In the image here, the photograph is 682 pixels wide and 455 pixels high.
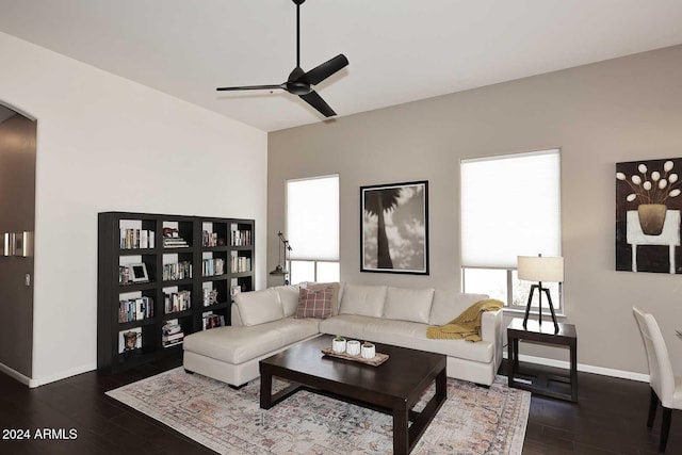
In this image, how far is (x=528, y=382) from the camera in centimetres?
372

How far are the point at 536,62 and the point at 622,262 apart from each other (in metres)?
2.37

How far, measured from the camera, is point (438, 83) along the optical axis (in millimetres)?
4613

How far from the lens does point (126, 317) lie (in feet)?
14.2

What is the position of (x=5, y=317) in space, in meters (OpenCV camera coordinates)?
(-3.85, 1.03, 4.18)

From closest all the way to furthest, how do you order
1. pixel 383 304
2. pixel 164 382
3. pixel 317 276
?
pixel 164 382 < pixel 383 304 < pixel 317 276

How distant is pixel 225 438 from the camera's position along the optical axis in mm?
2754

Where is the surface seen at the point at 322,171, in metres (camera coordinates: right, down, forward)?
(-0.31, -0.94, 6.04)

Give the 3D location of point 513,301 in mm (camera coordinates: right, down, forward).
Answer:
(2152, 920, 4555)

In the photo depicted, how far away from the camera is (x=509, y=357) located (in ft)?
12.1

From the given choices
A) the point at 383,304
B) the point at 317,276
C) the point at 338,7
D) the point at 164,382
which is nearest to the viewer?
the point at 338,7

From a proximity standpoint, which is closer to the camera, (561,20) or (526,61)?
(561,20)

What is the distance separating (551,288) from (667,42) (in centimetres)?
278

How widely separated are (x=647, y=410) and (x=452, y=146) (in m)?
3.41

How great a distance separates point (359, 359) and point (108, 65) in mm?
4239

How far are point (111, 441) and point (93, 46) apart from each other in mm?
3700

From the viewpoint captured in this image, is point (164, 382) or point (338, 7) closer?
point (338, 7)

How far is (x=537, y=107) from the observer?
438 centimetres

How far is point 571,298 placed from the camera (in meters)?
4.16

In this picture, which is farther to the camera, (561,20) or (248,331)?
(248,331)

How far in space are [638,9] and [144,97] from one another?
536 cm

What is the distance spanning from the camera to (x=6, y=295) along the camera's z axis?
13.7 feet

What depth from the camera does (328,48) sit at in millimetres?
3752
